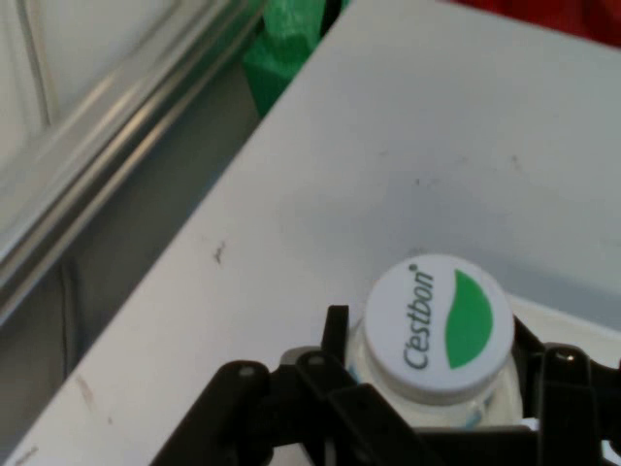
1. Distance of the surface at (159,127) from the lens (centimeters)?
58.2 centimeters.
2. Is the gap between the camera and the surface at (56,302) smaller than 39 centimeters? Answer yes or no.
No.
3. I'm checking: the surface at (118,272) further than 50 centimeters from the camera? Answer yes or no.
Yes.
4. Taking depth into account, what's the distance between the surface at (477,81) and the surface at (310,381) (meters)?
0.417 meters.
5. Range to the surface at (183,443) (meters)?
0.108 meters.
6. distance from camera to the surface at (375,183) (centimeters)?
45.3 centimeters.
